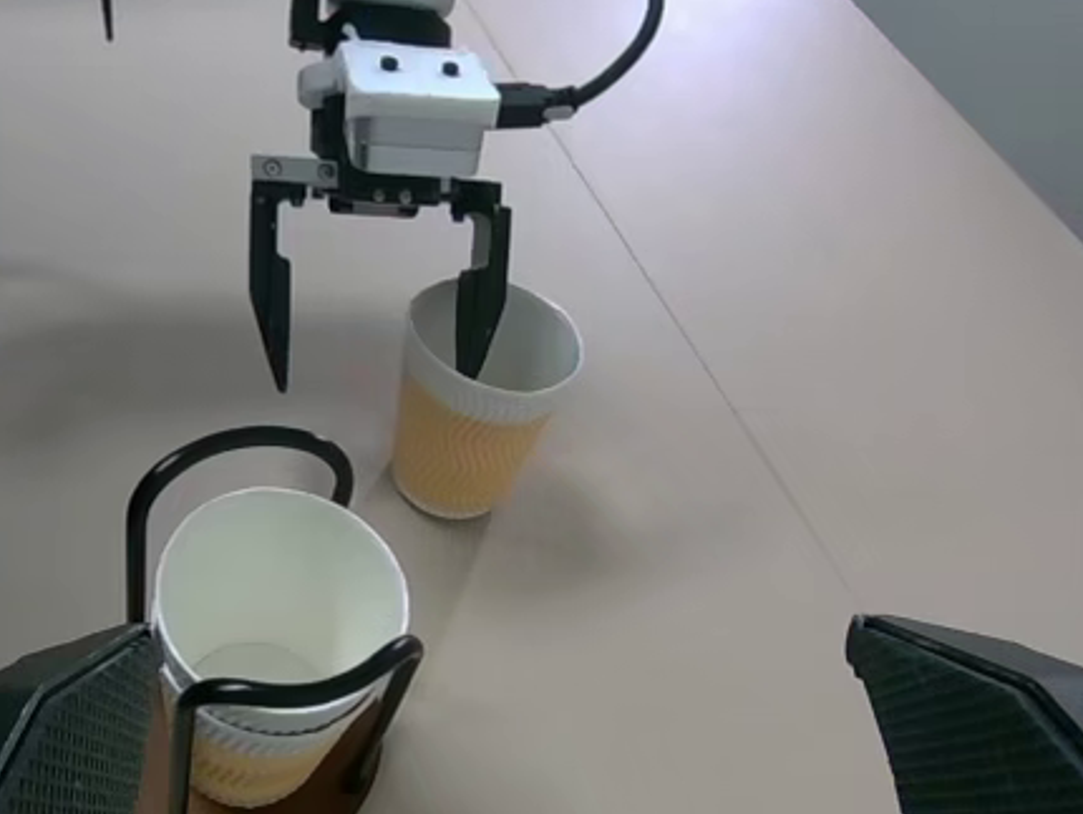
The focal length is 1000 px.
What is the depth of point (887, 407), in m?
0.548
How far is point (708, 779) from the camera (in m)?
0.399
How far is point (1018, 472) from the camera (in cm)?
54.5
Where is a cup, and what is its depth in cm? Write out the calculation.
Position in the image: (469, 432)
Opposite edges: (402, 393), (555, 409)
Size in pixels = √((555 − 402)² + (409 − 393)²) = 154 px
Actual size ≈ 6.2 cm
Depth = focal length × actual size ÷ size in pixels = 1000 × 6.2 ÷ 154 = 40.3 cm
